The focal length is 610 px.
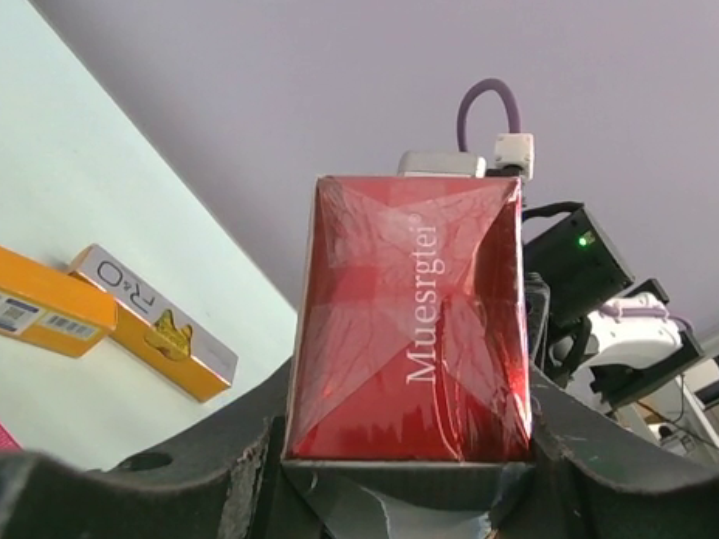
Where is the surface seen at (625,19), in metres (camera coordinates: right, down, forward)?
(0.357, -0.337, 0.782)

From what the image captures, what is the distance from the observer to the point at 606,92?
0.820 meters

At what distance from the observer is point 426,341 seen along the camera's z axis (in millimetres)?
96

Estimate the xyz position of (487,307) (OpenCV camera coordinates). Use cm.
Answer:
(2.1, 0.6, 10.0)

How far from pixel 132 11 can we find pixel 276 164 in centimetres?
28.2

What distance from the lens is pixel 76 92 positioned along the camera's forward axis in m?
0.784

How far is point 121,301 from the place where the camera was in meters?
0.581

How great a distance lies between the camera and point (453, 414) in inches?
3.57

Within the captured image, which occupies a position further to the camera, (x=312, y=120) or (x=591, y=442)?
(x=312, y=120)

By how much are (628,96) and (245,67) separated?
1.776 feet

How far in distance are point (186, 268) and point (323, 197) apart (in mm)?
678

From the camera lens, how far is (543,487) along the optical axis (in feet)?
0.268

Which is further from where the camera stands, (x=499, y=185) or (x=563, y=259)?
(x=563, y=259)

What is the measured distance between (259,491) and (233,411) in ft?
0.068

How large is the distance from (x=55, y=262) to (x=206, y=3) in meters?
0.444

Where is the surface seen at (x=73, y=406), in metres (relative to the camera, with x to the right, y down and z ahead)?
(-0.237, 0.114, 0.525)

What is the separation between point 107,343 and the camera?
1.951ft

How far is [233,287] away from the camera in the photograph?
822 mm

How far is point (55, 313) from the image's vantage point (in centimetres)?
51.0

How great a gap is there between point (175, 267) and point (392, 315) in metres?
0.684

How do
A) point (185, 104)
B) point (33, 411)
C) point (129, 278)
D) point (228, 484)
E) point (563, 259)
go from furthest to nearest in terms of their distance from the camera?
point (185, 104) > point (129, 278) > point (33, 411) > point (563, 259) > point (228, 484)

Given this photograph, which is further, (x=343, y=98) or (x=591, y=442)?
(x=343, y=98)

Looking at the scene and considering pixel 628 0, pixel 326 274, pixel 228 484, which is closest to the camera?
pixel 228 484
